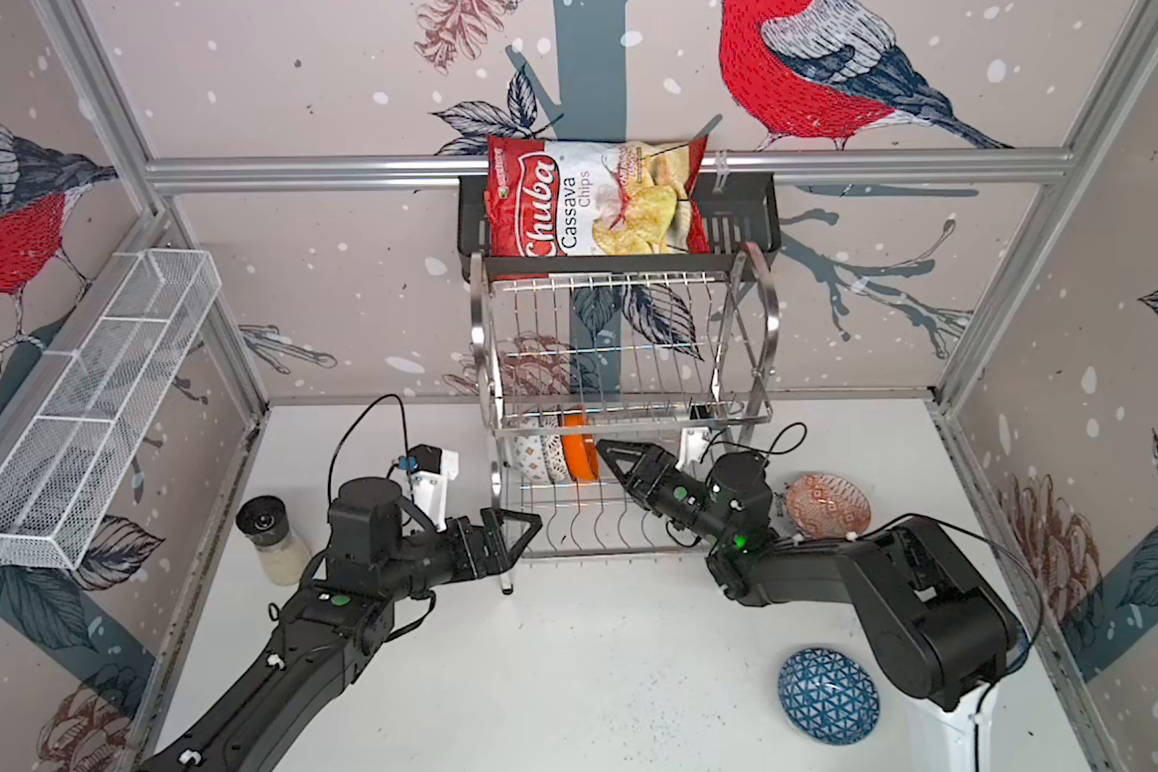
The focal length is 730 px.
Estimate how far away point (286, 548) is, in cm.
97.5
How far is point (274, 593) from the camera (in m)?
1.013
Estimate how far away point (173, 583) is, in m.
1.049
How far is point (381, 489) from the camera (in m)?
0.672
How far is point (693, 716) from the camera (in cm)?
89.1
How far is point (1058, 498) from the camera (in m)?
1.015
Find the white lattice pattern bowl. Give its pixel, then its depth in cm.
(555, 455), 100.5 cm
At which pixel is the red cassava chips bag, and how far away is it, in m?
(546, 199), 0.910 m
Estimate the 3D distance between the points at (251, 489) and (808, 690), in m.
0.871
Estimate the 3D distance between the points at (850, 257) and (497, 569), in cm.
76.0
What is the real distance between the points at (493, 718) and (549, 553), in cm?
22.4
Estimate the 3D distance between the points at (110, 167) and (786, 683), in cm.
106.6
